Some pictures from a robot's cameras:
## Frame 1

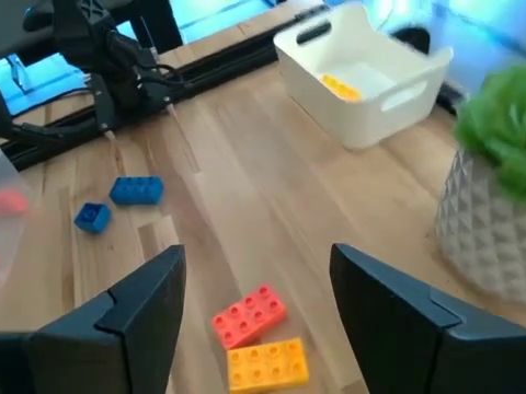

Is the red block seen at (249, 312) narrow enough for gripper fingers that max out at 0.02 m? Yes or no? No.
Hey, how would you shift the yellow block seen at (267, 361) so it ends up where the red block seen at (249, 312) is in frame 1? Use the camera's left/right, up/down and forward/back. 0.013 m left, 0.031 m up and 0.030 m forward.
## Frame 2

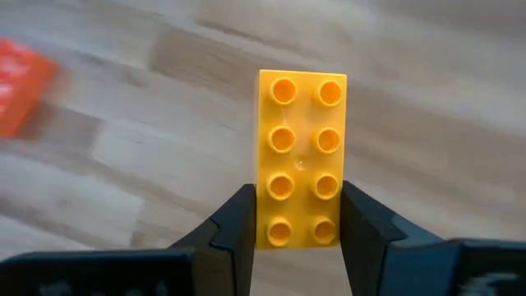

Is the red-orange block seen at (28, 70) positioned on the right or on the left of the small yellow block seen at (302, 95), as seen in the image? Left.
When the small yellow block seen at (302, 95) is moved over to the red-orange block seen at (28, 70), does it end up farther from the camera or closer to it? Farther.
